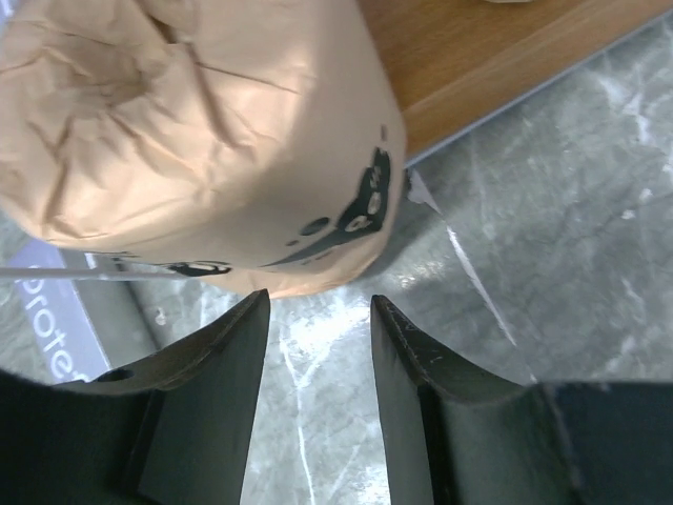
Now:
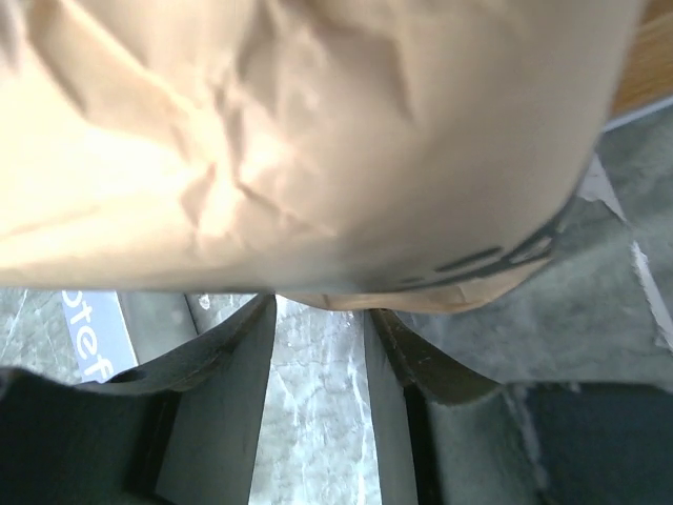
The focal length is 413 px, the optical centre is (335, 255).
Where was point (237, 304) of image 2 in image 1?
[187, 316]
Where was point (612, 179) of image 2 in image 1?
[429, 188]
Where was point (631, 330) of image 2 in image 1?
[454, 281]
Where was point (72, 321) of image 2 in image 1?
[44, 349]
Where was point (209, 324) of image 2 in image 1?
[165, 337]
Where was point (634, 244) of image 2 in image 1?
[447, 227]
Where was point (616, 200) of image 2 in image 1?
[433, 201]
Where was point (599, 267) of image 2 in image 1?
[431, 244]
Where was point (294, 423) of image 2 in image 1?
hidden
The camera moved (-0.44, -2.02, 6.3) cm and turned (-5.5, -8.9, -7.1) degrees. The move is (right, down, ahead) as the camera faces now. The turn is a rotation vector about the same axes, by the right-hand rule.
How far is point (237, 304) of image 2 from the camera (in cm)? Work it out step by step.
In image 1: (187, 316)
Lens distortion: small
Without the rotation = (187, 316) rotated by (5.5, 8.9, 7.1) degrees = (253, 260)
Disparity in y = 260 − 304 = -44 px
Pixels from centre = 260 − 255 = 5 px
Depth = (focal length × move down − pixels from centre × move ahead) / disparity = (413 × (-2.02) − 5 × 6.3) / (-44) = (-834.26 − 31.5) / (-44) = -865.76 / (-44) = 19.7 cm
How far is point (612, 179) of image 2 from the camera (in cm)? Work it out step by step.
In image 1: (429, 188)
Lens distortion: small
Without the rotation = (429, 188) rotated by (5.5, 8.9, 7.1) degrees = (513, 159)
Disparity in x = 513 − 612 = -99 px
Pixels from centre = 513 − 335 = 178 px
Depth = (focal length × move right − pixels from centre × move ahead) / disparity = (413 × (-0.44) − 178 × 6.3) / (-99) = (-181.72 − 1121.4) / (-99) = -1303.12 / (-99) = 13.2 cm
